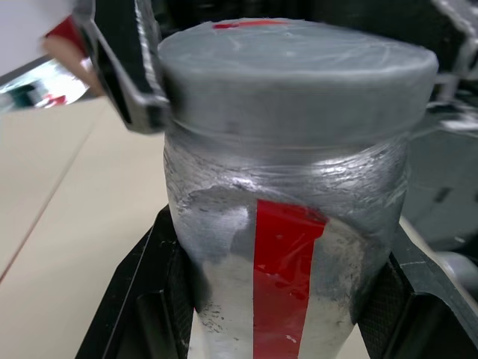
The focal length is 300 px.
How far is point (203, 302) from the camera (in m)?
0.071
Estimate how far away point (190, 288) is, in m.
0.072
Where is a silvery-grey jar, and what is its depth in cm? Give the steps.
Pixel: (284, 284)
Edge pixels: (167, 188), (405, 188)
Span in pixels = 405 - 167 = 238 px
Real span ≈ 4.8 cm
Depth = focal length · real span / span in pixels = 300 · 4.8 / 238 = 6.1 cm
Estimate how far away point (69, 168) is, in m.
0.375
